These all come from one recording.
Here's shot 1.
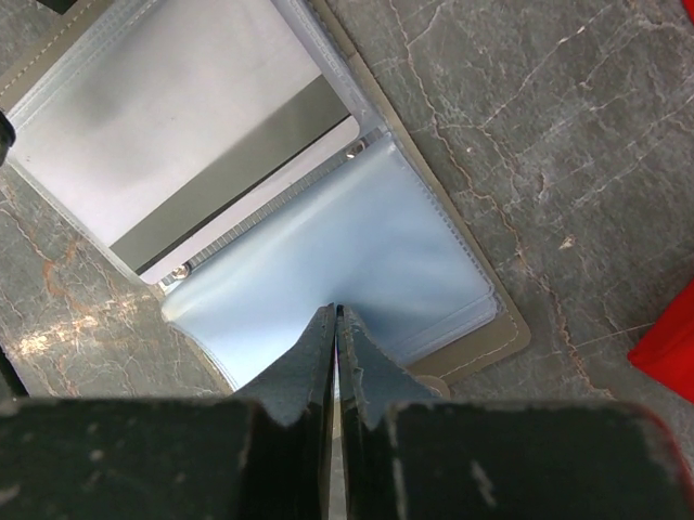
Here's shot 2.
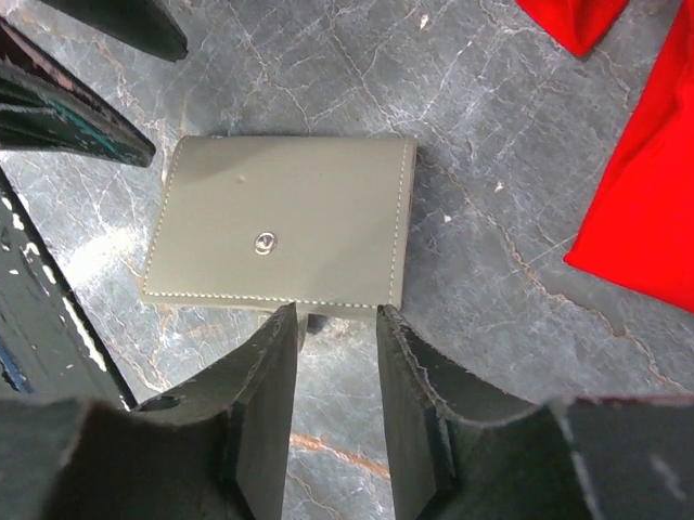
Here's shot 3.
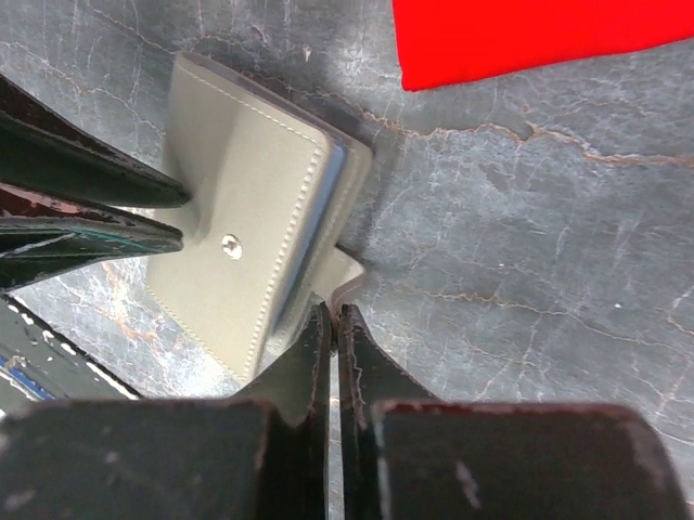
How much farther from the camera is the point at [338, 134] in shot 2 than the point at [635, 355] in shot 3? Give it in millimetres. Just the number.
48

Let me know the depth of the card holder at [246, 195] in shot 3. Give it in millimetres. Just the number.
154

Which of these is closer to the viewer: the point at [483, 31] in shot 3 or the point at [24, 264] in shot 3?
point at [483, 31] in shot 3

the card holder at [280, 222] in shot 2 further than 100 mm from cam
Yes.

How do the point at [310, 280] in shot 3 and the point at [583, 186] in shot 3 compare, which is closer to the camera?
point at [583, 186] in shot 3

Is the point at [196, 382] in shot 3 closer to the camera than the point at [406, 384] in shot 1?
No.

